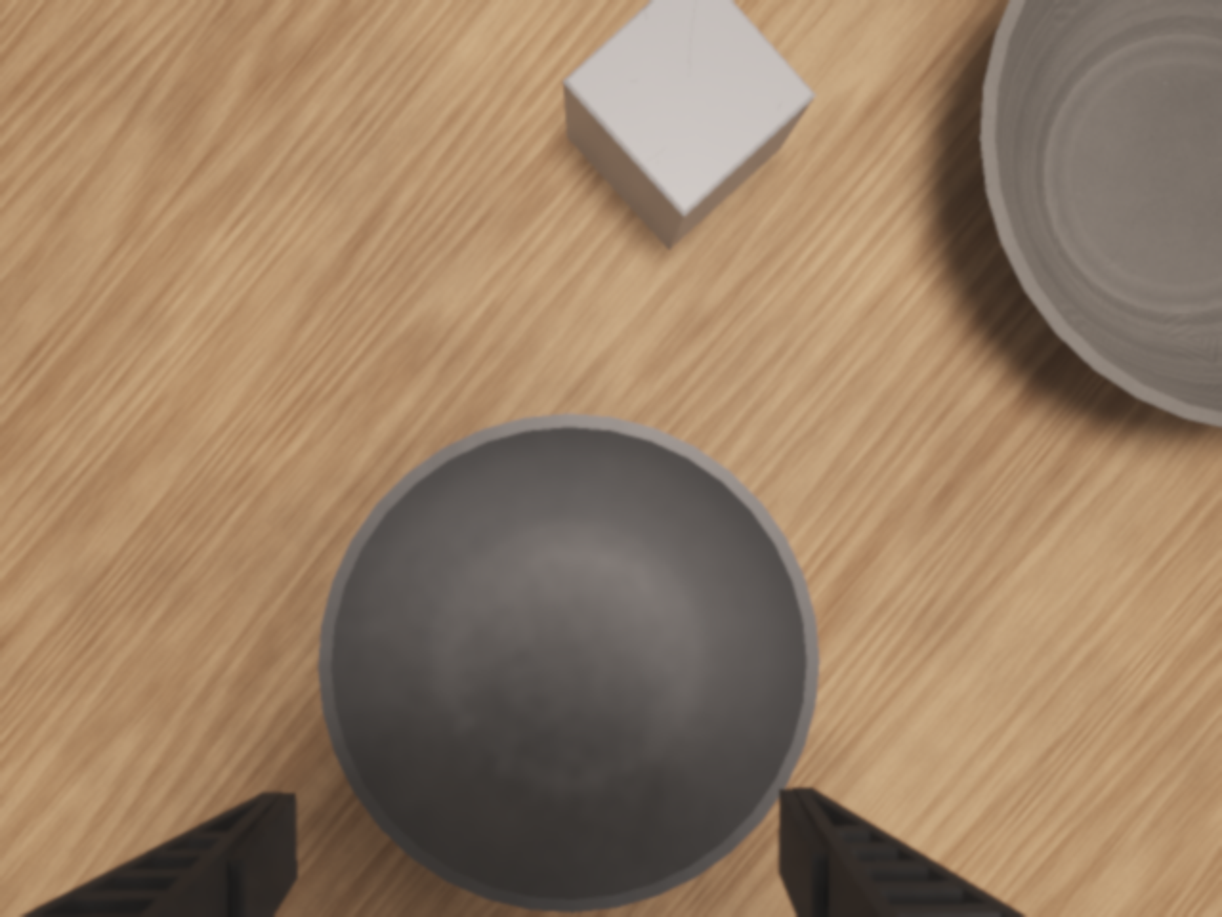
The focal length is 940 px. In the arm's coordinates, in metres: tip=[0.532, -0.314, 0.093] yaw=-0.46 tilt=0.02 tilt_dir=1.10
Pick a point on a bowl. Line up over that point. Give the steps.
Bowl: at (568, 663)
Going straight down, the gripper lands at: (560, 660)
Gap right in the picture ≈ 0.002 m
Gap up in the picture ≈ -0.001 m
Picture right, in the arm's axes = (cos(yaw), sin(yaw)) = (cos(-0.46), sin(-0.46)) = (0.896, -0.444)
Picture up, in the arm's axes = (-sin(yaw), cos(yaw)) = (0.444, 0.896)
Move = gap right · picture right + gap up · picture up = 0.002 · (0.896, -0.444) + (-0.001) · (0.444, 0.896) = (0.001, -0.002) m
Goal = tip + move = (0.532, -0.314) + (0.001, -0.002) = (0.533, -0.316) m
Length of the move = √(0.001² + (-0.002)²) = 0.002 m
Lined up before moving (within 0.02 m)? 0.002 < 0.02, so yes
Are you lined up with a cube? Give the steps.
Cube: at (682, 109)
Going straight down, the gripper lands at: (560, 660)
Gap right in the picture ≈ 0.026 m
Gap up in the picture ≈ 0.123 m
Picture right, in the arm's axes = (cos(yaw), sin(yaw)) = (cos(-0.46), sin(-0.46)) = (0.896, -0.444)
Picture up, in the arm's axes = (-sin(yaw), cos(yaw)) = (0.444, 0.896)
Move = gap right · picture right + gap up · picture up = 0.026 · (0.896, -0.444) + 0.123 · (0.444, 0.896) = (0.078, 0.099) m
Goal = tip + move = (0.532, -0.314) + (0.078, 0.099) = (0.610, -0.215) m
Length of the move = √(0.078² + 0.099²) = 0.126 m
Lined up (within 0.02 m)? 0.126 ≥ 0.02, so no
